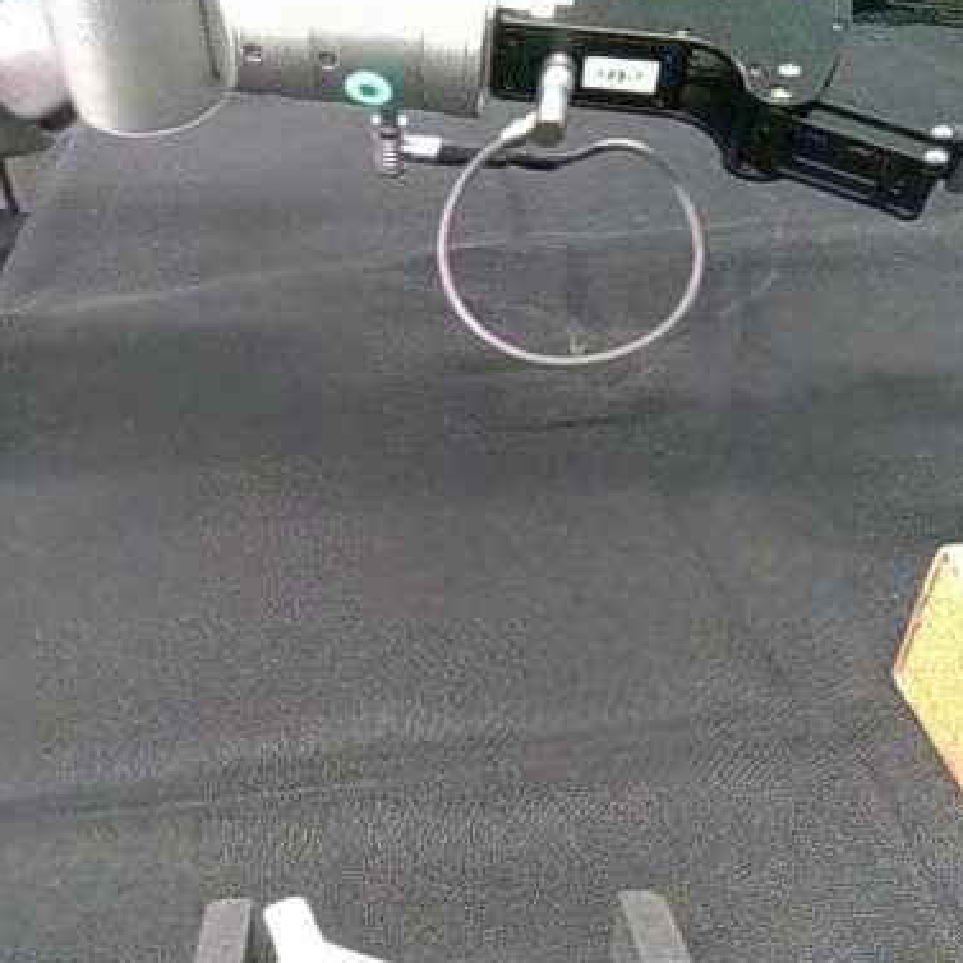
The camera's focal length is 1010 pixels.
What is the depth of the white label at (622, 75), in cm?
28.9
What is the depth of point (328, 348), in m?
0.386
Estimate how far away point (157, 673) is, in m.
0.263
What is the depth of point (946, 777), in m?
0.222
